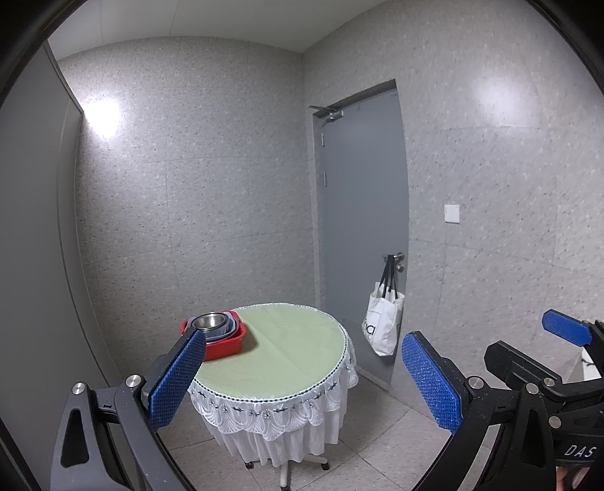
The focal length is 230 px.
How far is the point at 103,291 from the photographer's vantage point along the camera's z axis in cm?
89.6

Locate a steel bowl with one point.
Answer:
[210,321]

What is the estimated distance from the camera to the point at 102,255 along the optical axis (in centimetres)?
87.6

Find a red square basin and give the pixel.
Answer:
(227, 346)

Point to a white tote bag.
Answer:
[381, 325]

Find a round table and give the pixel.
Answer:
[287, 363]

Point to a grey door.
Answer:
[362, 227]
